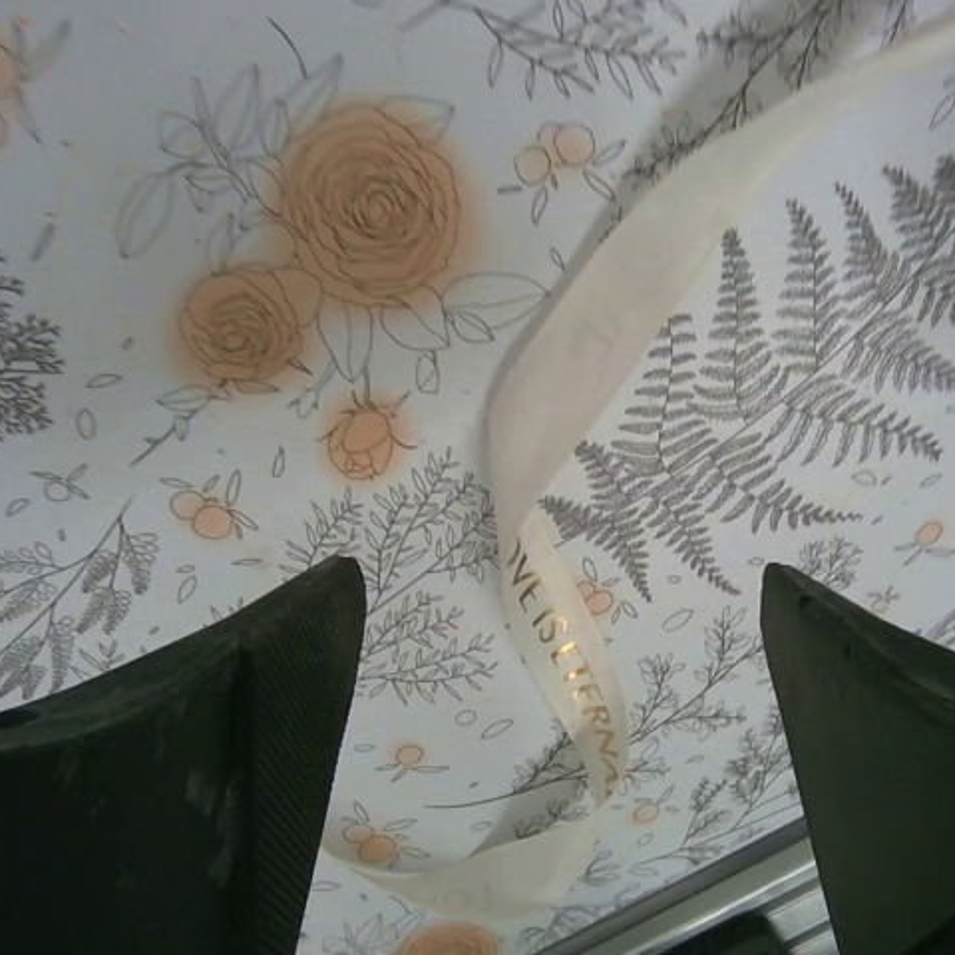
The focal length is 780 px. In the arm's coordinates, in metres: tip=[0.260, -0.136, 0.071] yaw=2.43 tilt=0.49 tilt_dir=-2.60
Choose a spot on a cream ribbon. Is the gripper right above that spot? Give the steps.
Cream ribbon: pixel (597, 329)
Spot straight below the gripper: (522, 454)
Error right in the image ≈ 0.020 m
Error up in the image ≈ 0.033 m
Image right, in the arm's axes = (cos(yaw), sin(yaw)) = (cos(2.43), sin(2.43)) = (-0.757, 0.653)
Image up, in the arm's axes = (-sin(yaw), cos(yaw)) = (-0.653, -0.757)
Move = error right × image right + error up × image up = 0.020 × (-0.757, 0.653) + 0.033 × (-0.653, -0.757) = (-0.037, -0.012) m
Goal = tip + move = (0.260, -0.136) + (-0.037, -0.012) = (0.223, -0.148) m
Distance to move = √((-0.037)² + (-0.012)²) = 0.039 m
Lined up (within 0.02 m)? 0.039 ≥ 0.02, so no
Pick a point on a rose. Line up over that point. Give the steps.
Rose: pixel (369, 199)
Spot straight below the gripper: (522, 454)
Error right in the image ≈ -0.033 m
Error up in the image ≈ 0.065 m
Image right, in the arm's axes = (cos(yaw), sin(yaw)) = (cos(2.43), sin(2.43)) = (-0.757, 0.653)
Image up, in the arm's axes = (-sin(yaw), cos(yaw)) = (-0.653, -0.757)
Move = error right × image right + error up × image up = -0.033 × (-0.757, 0.653) + 0.065 × (-0.653, -0.757) = (-0.017, -0.071) m
Goal = tip + move = (0.260, -0.136) + (-0.017, -0.071) = (0.243, -0.207) m
Distance to move = √((-0.017)² + (-0.071)²) = 0.073 m
Lined up already (within 0.02 m)? 0.073 ≥ 0.02, so no
